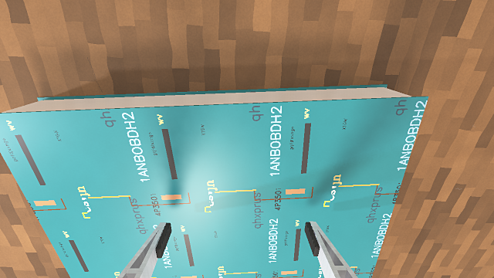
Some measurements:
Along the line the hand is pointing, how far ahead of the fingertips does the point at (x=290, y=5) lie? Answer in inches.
around 1.5 in
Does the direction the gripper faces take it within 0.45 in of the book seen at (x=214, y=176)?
no
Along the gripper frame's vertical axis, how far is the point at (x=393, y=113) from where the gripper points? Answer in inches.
2.3 in up
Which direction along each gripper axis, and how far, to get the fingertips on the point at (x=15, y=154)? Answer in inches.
4.1 in to the left, then 1.5 in up, then 0.3 in forward
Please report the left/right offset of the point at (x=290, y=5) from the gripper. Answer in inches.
1.1 in to the right
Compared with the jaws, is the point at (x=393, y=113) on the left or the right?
right
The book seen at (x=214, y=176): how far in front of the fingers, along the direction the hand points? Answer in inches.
around 0.3 in
